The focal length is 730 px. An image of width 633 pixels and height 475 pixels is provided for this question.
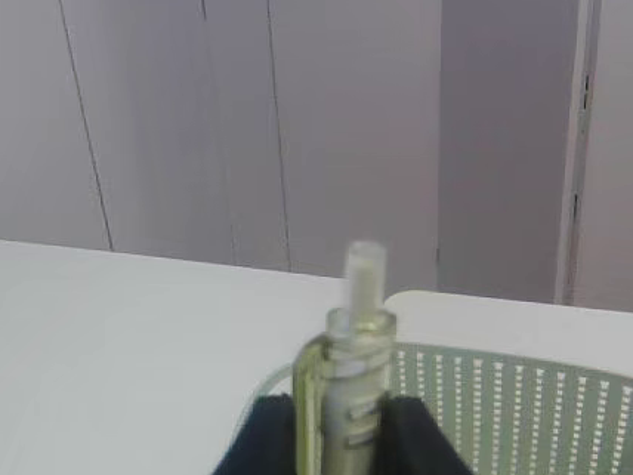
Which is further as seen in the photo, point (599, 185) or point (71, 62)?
point (599, 185)

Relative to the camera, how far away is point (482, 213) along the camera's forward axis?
1.594 metres

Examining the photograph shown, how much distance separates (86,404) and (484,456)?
0.297 metres

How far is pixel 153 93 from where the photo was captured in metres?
1.336

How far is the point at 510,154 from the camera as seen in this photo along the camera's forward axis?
4.833 feet

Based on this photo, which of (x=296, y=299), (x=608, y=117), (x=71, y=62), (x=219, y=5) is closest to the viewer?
(x=296, y=299)

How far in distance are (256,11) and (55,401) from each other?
1.275 metres

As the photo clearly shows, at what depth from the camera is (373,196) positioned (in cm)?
175.8

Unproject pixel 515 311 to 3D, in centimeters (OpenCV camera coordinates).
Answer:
(17.4, 6.5, 63.2)

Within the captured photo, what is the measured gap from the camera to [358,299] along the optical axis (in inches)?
4.28

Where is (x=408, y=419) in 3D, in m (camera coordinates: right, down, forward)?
(0.014, 0.027, 0.107)

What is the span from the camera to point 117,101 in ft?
4.075

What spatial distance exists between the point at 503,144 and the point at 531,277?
0.922 feet

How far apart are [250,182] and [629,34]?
850 millimetres

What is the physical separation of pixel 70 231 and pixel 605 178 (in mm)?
937

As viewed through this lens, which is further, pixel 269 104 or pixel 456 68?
pixel 269 104

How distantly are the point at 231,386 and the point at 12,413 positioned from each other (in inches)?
6.38

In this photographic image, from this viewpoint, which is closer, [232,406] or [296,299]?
[232,406]

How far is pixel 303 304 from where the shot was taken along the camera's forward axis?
26.53 inches

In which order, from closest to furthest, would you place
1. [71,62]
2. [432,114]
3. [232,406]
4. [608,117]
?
1. [232,406]
2. [71,62]
3. [608,117]
4. [432,114]

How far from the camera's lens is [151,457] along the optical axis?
0.488 meters

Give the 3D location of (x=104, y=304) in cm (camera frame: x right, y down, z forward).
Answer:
(-20.4, 6.4, 70.2)

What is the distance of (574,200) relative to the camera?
1.381 metres
